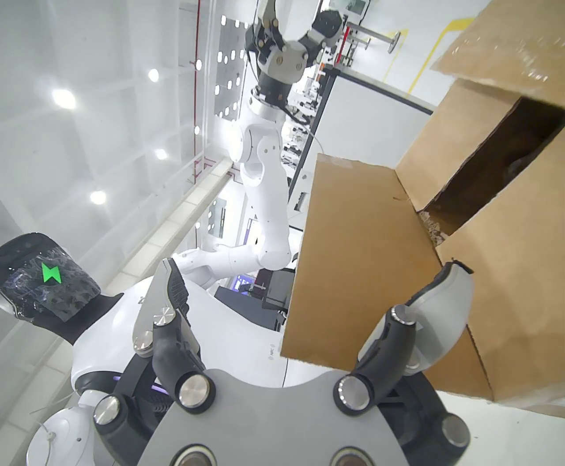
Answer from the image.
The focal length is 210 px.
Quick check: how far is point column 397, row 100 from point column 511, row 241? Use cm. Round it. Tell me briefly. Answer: Just about 84 cm.
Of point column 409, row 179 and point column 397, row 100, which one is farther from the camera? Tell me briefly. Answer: Farther: point column 397, row 100
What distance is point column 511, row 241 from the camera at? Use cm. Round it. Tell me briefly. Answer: I'd estimate 12 cm.
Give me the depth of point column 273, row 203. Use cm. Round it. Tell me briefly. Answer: I'd estimate 49 cm.
